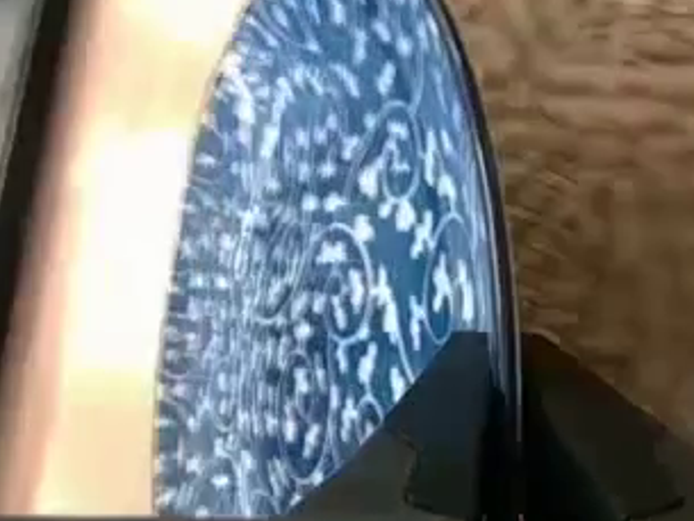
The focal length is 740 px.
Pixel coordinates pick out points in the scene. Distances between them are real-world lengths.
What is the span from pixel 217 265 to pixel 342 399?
0.074 m

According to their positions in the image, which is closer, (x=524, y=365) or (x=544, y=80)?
(x=524, y=365)

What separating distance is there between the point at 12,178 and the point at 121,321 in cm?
17.7

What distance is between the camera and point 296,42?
0.187m

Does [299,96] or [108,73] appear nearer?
[299,96]

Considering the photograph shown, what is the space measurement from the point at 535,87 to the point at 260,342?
0.339ft

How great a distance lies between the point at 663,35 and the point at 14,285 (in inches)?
14.13

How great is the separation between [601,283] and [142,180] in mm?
243

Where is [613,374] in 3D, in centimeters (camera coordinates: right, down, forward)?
(6.3, 2.7, 16.8)

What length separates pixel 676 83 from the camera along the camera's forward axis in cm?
17.2

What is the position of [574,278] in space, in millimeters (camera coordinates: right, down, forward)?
(57, 5, 180)

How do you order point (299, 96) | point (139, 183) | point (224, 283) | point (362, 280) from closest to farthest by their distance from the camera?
point (362, 280) → point (299, 96) → point (224, 283) → point (139, 183)

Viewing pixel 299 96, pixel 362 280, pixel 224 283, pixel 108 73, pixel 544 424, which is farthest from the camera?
pixel 108 73

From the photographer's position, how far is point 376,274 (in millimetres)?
161

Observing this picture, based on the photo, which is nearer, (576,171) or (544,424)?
(544,424)

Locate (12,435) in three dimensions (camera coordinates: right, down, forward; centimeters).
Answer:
(-15.8, 8.3, 37.4)

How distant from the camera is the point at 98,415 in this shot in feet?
1.073

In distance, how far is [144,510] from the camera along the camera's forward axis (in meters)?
0.286

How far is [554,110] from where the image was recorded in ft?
0.641

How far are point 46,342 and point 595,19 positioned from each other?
0.983 feet

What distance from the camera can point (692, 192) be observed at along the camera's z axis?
0.164 metres

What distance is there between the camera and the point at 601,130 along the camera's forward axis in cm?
18.4

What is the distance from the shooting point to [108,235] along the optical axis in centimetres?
36.4
